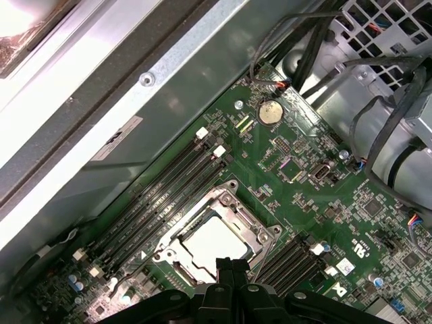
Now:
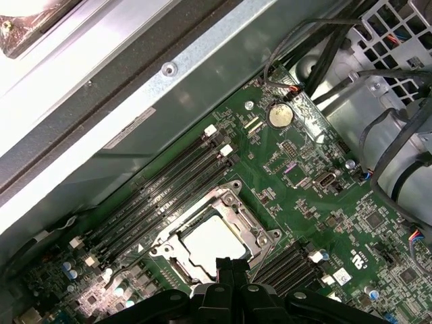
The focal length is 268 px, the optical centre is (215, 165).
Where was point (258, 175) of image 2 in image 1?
[253, 173]
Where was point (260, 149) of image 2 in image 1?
[254, 147]
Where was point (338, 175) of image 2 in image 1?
[332, 166]
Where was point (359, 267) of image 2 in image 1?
[361, 256]
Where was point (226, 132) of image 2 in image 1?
[218, 133]
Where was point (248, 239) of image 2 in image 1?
[248, 238]
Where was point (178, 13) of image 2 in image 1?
[150, 24]
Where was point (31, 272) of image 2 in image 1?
[38, 287]
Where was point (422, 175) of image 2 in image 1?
[417, 160]
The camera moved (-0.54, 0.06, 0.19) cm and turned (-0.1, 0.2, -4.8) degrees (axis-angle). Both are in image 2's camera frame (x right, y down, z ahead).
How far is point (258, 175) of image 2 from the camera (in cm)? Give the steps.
Same point in image 1: (253, 173)
Lens distortion: small
Corrected for the turn = (253, 173) rotated by (0.1, -0.2, 4.8) degrees = (251, 176)
Parallax in x = 251 − 258 = -7 px, too small to triangulate
Depth ≈ 23.2 cm
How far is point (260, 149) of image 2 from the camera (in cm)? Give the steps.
Same point in image 1: (254, 147)
Lens distortion: small
Corrected for the turn = (254, 147) rotated by (0.1, -0.2, 4.8) degrees = (254, 150)
Parallax in x = 254 − 260 = -6 px, too small to triangulate
Depth ≈ 23.1 cm
